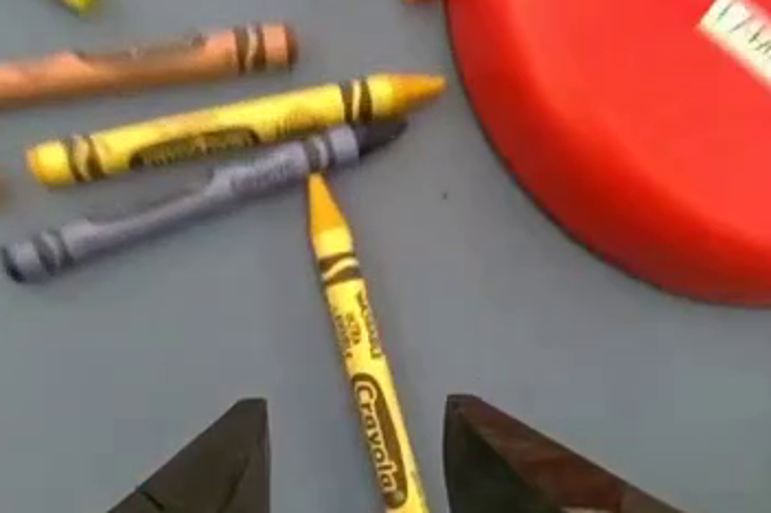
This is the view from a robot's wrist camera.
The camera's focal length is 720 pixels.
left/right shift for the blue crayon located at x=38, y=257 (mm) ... 63 to the left
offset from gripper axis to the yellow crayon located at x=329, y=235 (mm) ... 2 to the left; 19 up
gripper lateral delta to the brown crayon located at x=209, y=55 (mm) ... 28 to the left
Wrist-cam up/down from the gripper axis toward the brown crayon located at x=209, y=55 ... up
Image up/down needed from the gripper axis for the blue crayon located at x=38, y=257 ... up
